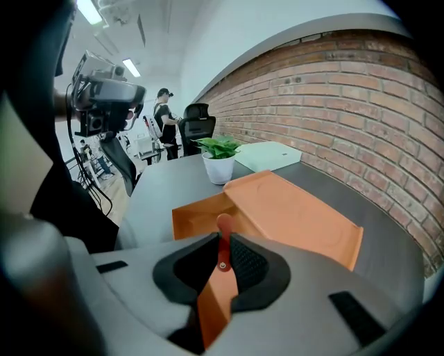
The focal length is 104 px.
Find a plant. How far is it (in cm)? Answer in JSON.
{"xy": [219, 147], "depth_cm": 31.1}
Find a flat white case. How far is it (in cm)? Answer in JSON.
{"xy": [270, 154], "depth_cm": 46.1}
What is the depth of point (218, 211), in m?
0.258
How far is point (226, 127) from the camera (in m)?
1.260
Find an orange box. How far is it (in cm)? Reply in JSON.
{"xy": [200, 212], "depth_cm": 23.9}
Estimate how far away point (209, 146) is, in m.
0.318
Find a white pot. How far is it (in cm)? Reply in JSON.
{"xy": [219, 170], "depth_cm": 34.0}
